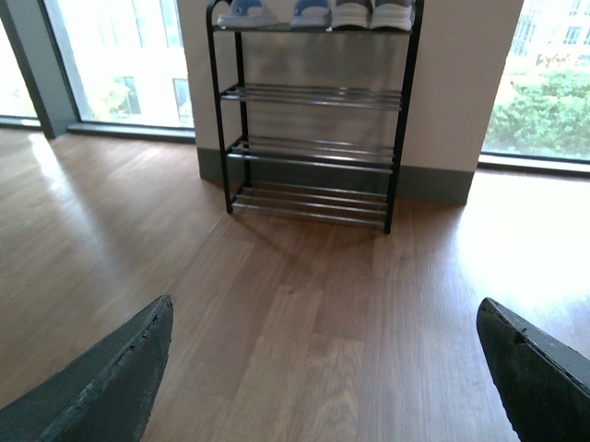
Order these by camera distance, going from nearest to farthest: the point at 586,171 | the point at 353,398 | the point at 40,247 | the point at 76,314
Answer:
the point at 353,398
the point at 76,314
the point at 40,247
the point at 586,171

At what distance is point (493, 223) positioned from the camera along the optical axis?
1.113 m

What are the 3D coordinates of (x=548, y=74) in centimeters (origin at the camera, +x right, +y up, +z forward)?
(83.9, 50.2, 120.6)

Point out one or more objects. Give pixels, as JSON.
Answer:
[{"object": "shoe rack", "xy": [313, 97]}]

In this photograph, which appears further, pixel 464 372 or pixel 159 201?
pixel 159 201

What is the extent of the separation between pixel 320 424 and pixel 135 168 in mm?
1212

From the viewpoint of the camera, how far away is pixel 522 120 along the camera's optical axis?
4.255ft

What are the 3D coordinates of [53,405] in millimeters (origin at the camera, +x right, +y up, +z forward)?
(-41, -31, 61)

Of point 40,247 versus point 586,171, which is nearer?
point 40,247

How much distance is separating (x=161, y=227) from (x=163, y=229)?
1.4 centimetres

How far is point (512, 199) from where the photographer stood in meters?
1.239

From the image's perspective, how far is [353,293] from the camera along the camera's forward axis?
0.853 m

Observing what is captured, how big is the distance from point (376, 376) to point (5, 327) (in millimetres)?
770

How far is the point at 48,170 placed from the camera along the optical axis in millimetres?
1423

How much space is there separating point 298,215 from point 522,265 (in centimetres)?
62.7

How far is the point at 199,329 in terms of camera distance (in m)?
0.766

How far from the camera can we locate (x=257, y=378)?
671 millimetres

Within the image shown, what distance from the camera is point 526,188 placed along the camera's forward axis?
130.4 cm
